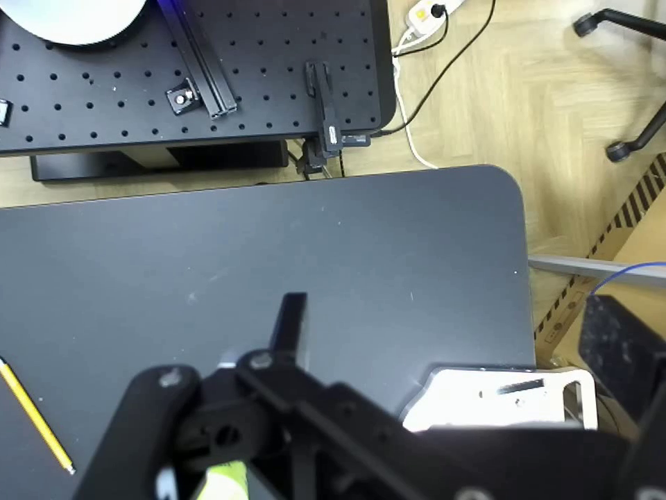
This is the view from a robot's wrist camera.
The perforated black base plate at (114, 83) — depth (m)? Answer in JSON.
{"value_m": 0.538}
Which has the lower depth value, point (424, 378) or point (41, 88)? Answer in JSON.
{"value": "point (41, 88)"}
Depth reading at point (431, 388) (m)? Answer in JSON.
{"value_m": 0.644}
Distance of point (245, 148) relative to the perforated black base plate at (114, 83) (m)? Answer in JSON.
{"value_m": 0.665}
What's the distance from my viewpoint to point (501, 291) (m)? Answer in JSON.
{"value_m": 0.677}
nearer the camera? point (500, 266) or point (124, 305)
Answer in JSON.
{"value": "point (124, 305)"}
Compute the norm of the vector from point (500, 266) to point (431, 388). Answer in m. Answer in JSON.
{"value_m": 0.186}
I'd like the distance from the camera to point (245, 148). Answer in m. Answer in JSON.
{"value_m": 1.199}
